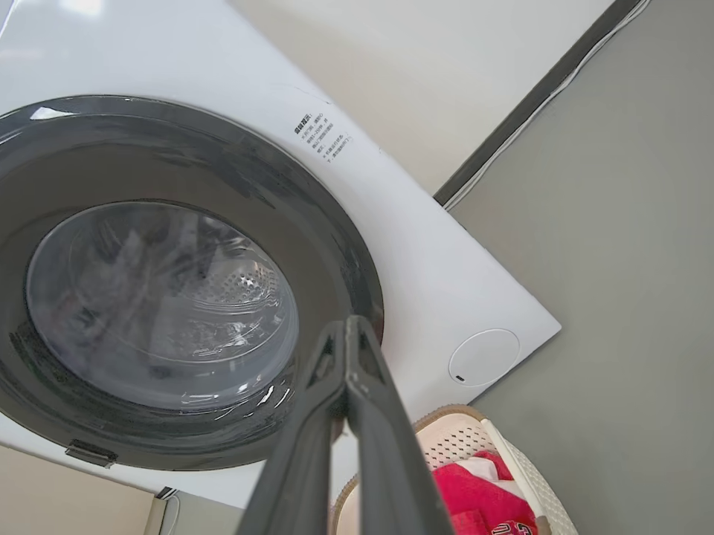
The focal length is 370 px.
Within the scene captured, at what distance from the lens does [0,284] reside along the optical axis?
340 millimetres

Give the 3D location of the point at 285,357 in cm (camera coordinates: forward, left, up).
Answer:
(44.5, 8.8, -11.1)

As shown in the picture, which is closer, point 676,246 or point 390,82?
point 676,246

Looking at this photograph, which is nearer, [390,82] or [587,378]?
[587,378]

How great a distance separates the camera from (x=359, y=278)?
37.3cm

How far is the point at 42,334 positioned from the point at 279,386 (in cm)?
27.8

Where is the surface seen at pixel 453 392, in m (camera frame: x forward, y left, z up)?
(0.539, -0.140, -0.184)

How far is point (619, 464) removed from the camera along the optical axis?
40.4 cm

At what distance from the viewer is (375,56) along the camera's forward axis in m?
0.665

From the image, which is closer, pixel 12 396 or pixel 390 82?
pixel 12 396

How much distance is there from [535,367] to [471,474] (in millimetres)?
182

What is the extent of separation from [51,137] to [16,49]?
6.8 cm

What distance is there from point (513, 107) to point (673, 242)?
1.401 ft

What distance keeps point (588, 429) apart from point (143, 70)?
1.949 feet

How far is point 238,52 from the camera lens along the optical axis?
289 mm

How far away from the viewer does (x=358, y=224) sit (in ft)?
1.236

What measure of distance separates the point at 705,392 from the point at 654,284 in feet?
0.467

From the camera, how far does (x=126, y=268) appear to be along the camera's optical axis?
40.6 cm

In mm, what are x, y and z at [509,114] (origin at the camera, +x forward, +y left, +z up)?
(774, -321, 320)

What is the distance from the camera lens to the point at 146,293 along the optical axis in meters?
0.430

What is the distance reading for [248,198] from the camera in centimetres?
32.3
